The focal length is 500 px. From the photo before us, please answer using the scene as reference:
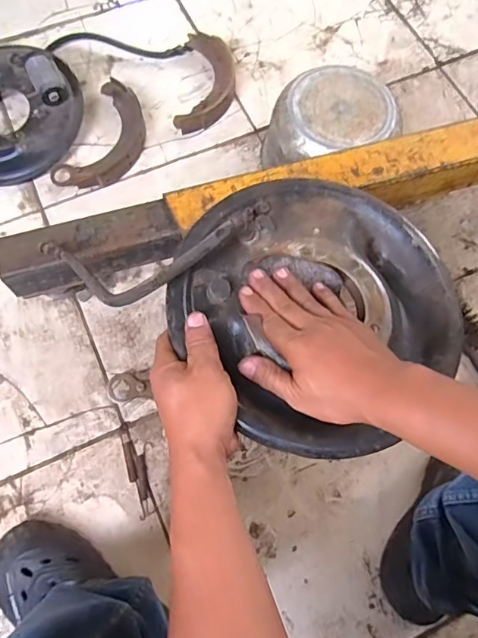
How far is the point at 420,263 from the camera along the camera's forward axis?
496 millimetres

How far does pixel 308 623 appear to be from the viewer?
0.640 m

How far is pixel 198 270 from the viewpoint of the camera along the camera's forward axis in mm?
467

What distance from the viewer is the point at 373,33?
39.51 inches

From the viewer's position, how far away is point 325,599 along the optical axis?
652 mm

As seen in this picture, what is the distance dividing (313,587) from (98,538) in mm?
291

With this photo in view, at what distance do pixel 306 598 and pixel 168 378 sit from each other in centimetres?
42.6

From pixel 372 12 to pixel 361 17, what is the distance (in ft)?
0.099

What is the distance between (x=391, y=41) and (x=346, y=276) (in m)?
0.744

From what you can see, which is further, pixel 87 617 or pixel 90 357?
pixel 90 357

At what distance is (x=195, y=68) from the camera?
0.955m

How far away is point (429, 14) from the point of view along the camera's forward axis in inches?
40.41

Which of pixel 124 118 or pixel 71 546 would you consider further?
pixel 124 118

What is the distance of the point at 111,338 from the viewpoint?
77.6 centimetres

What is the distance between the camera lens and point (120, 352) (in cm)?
76.8

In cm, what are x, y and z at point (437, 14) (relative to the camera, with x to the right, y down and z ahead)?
(40.4, -62.0, 102.6)

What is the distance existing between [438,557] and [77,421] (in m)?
0.498

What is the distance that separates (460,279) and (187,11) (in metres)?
0.750

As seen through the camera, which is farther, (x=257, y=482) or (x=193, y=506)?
(x=257, y=482)

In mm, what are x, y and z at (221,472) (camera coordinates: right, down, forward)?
(-12, 112, 368)

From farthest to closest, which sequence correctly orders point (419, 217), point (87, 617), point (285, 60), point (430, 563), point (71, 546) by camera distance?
point (285, 60), point (419, 217), point (71, 546), point (430, 563), point (87, 617)

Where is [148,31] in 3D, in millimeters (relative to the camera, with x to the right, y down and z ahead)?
(-177, -560, 983)

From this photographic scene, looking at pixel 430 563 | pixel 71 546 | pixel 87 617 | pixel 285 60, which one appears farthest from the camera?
pixel 285 60
